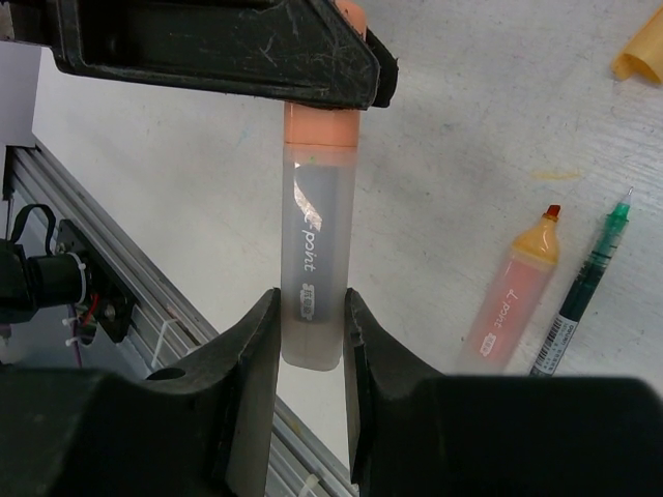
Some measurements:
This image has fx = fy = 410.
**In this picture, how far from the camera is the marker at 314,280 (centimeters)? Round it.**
14

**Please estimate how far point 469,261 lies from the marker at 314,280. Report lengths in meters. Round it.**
0.12

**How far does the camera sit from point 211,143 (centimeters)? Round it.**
36

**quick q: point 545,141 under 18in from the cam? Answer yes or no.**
yes

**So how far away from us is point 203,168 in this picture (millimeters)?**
366

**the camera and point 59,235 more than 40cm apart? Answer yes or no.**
yes

